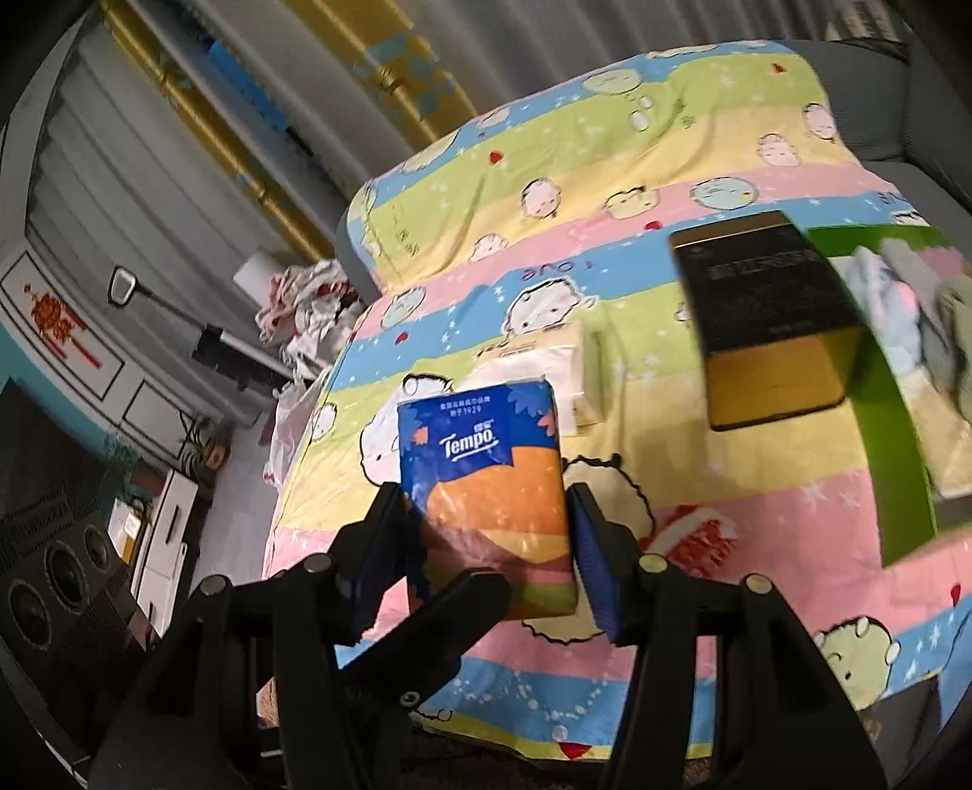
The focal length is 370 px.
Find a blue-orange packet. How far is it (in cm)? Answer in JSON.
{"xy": [480, 454], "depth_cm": 10.5}
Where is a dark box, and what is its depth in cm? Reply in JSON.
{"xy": [774, 316], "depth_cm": 17.0}
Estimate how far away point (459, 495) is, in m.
0.10
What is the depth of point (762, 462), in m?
0.21
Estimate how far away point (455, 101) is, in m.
0.77
